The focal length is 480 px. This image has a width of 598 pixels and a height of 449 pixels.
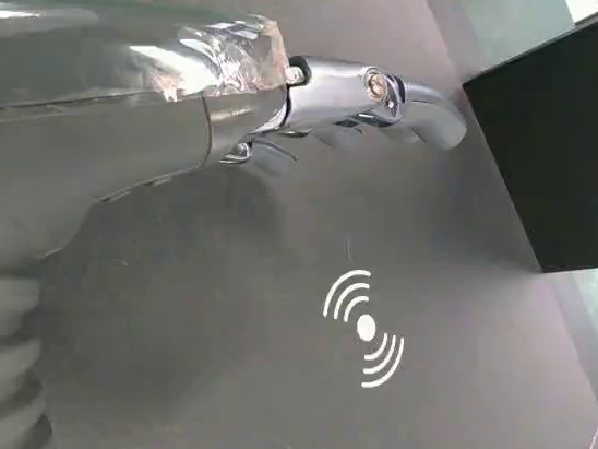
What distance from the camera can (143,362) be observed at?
0.150m

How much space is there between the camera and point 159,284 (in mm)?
158

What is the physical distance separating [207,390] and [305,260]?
66mm

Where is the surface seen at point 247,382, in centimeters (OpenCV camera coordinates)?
(-1.8, 5.7, 17.2)

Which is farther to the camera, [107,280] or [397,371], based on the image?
[397,371]

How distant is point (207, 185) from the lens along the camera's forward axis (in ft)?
0.580

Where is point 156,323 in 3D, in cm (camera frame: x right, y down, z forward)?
(-4.5, 3.2, 15.5)

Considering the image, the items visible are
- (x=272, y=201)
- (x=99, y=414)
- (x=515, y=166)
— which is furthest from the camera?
(x=515, y=166)

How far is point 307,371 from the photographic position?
0.191 metres

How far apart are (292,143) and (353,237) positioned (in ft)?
0.170

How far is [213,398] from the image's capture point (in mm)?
162

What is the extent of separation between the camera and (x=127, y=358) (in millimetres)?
147

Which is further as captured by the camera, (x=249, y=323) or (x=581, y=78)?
(x=581, y=78)

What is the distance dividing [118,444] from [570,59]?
0.281 m

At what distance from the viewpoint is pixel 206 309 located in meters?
0.167

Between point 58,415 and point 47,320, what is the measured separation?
1.02 inches

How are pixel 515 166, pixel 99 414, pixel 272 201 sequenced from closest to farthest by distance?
pixel 99 414
pixel 272 201
pixel 515 166

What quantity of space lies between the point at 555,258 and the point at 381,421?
0.601 feet

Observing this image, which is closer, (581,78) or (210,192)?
(210,192)

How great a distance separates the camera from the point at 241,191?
0.186m

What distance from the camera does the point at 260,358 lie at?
17.8cm

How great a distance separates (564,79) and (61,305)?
0.272 metres

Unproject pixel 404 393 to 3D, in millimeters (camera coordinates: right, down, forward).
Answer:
(52, 82, 226)
